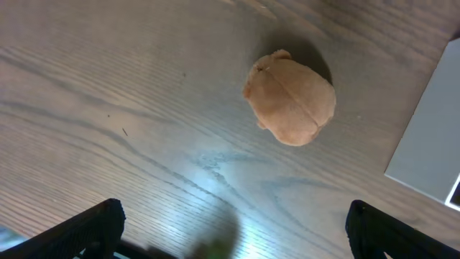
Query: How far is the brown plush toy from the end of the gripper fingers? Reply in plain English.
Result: The Euclidean distance from the gripper fingertips to the brown plush toy is 172 mm.
